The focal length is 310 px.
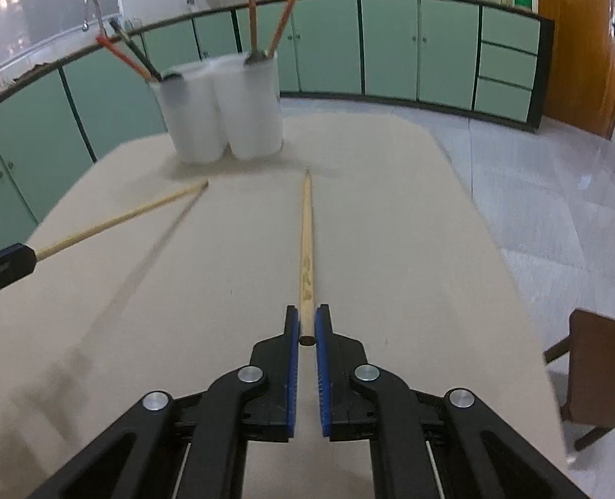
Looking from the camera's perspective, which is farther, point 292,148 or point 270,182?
point 292,148

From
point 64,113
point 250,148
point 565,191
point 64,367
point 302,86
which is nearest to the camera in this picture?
point 64,367

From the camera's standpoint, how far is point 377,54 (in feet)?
5.286

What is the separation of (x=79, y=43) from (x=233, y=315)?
215.1 centimetres

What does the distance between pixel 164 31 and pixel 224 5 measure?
4.458 feet

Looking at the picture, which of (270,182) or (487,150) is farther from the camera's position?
(487,150)

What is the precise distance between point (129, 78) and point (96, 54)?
0.800 ft

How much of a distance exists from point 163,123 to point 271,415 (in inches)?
72.43

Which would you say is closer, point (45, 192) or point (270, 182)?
point (270, 182)

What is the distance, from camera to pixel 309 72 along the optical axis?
1890 millimetres

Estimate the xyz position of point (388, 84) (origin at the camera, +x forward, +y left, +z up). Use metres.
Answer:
(1.733, -0.527, 1.063)

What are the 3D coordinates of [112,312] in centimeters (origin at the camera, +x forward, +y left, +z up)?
(21.7, 16.3, -5.5)

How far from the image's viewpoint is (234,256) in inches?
9.88

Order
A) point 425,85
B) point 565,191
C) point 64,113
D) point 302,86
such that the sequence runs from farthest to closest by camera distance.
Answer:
point 302,86, point 425,85, point 565,191, point 64,113

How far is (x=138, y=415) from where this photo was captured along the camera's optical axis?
0.058m

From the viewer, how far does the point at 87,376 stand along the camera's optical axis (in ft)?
0.571

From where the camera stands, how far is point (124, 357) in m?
0.187

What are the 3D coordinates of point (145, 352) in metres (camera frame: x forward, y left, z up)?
(0.190, 0.116, -0.076)

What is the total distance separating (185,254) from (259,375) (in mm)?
205

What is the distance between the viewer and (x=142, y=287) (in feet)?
0.770

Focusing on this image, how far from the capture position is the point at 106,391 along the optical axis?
16.6 cm

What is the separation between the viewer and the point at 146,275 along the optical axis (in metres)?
0.244

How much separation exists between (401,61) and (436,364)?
6.356ft
